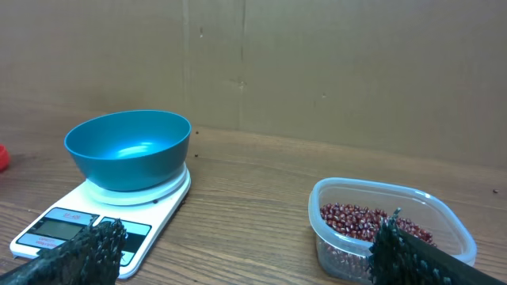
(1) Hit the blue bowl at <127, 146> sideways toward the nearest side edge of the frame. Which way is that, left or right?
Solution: Left
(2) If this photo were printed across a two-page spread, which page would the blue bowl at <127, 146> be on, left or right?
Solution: Left
